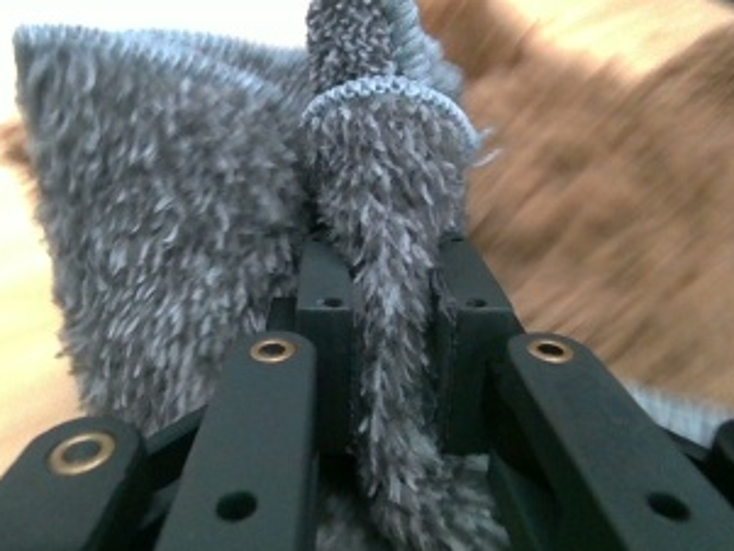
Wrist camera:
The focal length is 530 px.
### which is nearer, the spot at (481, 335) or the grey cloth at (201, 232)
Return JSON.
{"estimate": "spot at (481, 335)"}

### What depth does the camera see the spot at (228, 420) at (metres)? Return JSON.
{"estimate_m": 0.062}

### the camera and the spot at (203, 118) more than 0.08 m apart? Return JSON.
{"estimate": true}

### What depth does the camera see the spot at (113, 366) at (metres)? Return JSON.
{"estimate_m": 0.108}

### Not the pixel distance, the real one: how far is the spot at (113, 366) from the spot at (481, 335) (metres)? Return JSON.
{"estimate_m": 0.075}

